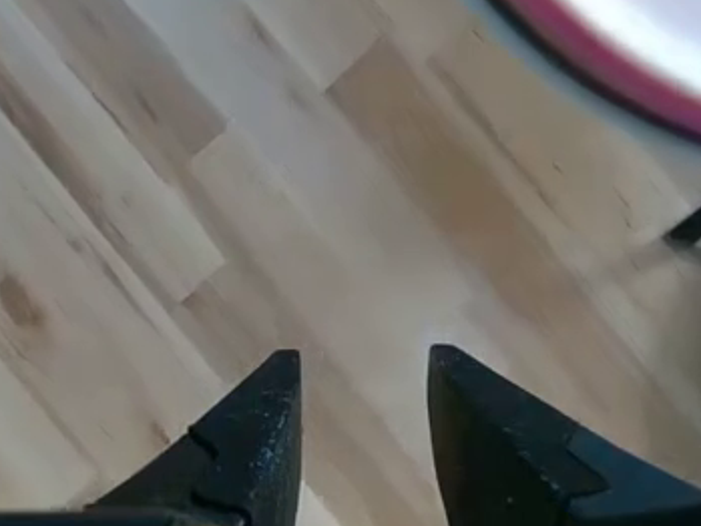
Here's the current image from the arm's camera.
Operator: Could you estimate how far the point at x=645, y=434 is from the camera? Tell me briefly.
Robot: That's 0.307 m.
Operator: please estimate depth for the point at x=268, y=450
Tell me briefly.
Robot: That's 0.069 m.
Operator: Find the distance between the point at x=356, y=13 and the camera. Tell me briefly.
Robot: Close to 0.299 m.
